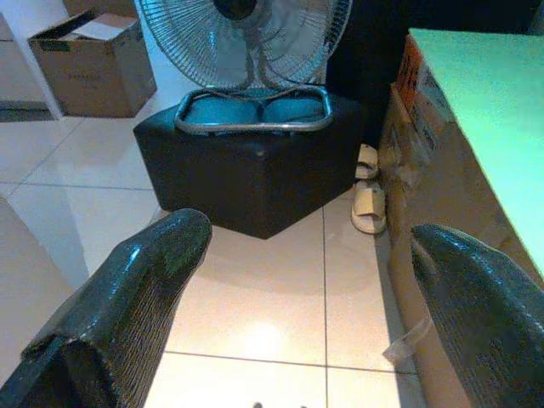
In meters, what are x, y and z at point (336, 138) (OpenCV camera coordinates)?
(0.162, -0.181, 0.927)

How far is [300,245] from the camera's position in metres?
0.98

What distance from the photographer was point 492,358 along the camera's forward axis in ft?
0.22

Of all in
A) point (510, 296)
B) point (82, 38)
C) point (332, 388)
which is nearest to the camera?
point (510, 296)

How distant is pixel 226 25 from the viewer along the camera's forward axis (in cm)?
73.3

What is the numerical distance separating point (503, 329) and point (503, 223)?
0.30m

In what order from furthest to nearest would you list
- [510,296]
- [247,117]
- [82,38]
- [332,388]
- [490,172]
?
[82,38] > [247,117] > [332,388] > [490,172] > [510,296]

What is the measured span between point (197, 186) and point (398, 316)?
0.62m

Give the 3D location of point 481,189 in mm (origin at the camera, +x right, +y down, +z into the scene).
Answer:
(216, -17, 359)

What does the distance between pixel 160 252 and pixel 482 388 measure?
0.241ft

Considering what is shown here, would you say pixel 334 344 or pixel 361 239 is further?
pixel 361 239

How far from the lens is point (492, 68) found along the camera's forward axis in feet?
1.80

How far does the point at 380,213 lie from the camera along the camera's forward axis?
3.349 ft

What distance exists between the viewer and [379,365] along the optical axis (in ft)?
2.52

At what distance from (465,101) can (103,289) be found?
516 mm

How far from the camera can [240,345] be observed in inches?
31.84

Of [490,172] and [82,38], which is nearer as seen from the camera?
[490,172]

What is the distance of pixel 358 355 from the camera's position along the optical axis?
783 mm

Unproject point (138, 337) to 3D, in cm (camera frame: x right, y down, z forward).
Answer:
(-2.7, 2.6, 6.7)

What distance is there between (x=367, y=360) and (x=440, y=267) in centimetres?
79.0

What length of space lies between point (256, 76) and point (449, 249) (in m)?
0.88

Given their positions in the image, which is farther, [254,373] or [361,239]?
[361,239]

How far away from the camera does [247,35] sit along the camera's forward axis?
76.5 centimetres
